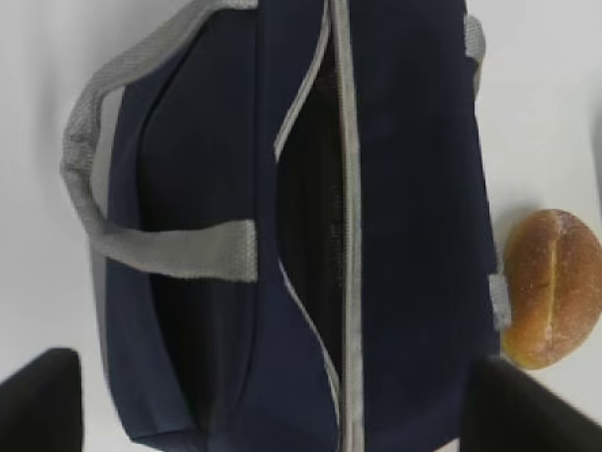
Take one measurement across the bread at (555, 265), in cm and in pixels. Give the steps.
Real size ≈ 10.5 cm
Endpoints: (554, 364), (557, 210)
Size in the image = √((557 - 554)² + (364 - 210)²) = 154 px
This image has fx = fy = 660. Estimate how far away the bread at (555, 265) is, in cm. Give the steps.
Distance = focal length × real size / size in the image = 660 × 10.5 / 154 = 45.0 cm
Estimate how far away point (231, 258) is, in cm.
23.7
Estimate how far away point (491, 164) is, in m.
0.52
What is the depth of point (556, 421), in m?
0.09
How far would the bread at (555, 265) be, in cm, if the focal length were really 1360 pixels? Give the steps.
Distance = focal length × real size / size in the image = 1360 × 10.5 / 154 = 92.7 cm
